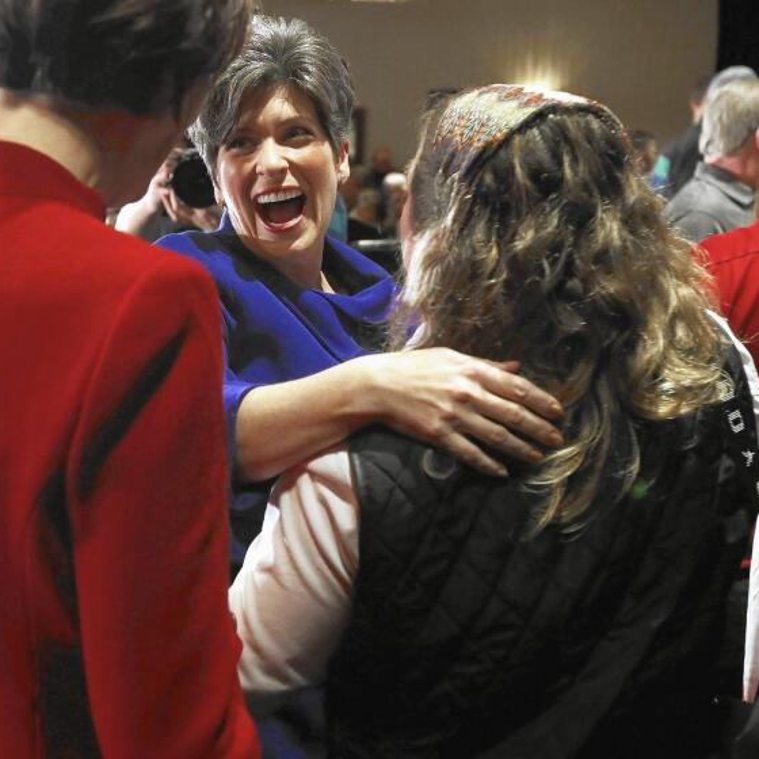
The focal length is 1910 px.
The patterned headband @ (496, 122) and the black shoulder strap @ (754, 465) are 0.34 m apart.
